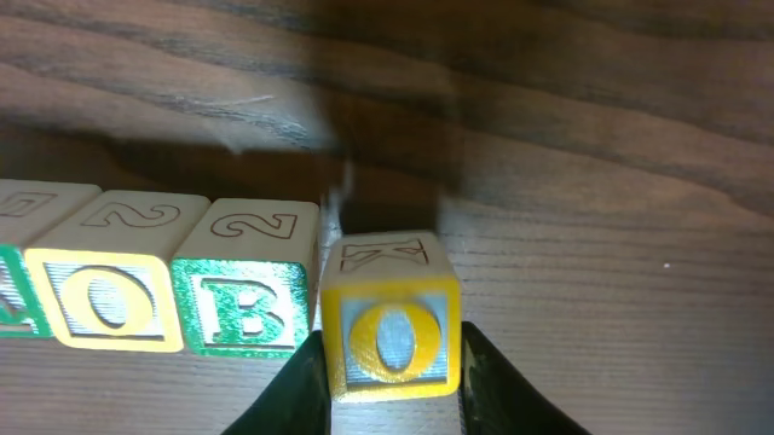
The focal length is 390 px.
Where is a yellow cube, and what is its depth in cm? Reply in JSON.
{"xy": [391, 285], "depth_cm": 8.5}
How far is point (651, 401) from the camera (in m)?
0.163
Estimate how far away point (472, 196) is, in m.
0.115
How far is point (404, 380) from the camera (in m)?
0.089
